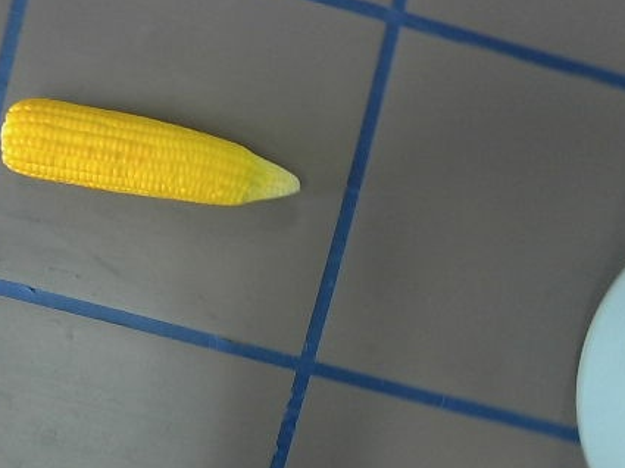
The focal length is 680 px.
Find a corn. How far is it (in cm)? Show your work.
Position in the image: (58, 142)
Opposite edges: (1, 130), (299, 186)
Apparent span = √((299 − 1)² + (186 − 130)²) = 303 px
True span ≈ 18.3 cm
Distance = focal length × true span ÷ apparent span = 680 × 18.3 ÷ 303 = 41.1 cm
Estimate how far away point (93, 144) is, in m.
0.401
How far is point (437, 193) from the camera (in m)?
0.459
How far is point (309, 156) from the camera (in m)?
0.455
